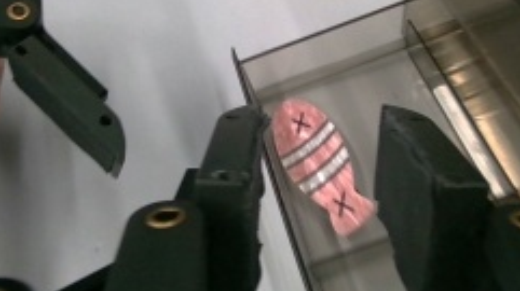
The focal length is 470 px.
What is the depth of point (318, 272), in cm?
15.2
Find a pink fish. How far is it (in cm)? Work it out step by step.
Location: (309, 145)
Edge pixels: (287, 100), (352, 231)
Apparent size = √((352 - 287)² + (231 - 100)²) = 146 px
True size ≈ 5.6 cm
Depth = focal length · true size / apparent size = 470 · 5.6 / 146 = 18.0 cm
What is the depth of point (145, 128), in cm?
19.3
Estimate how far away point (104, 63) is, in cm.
21.6
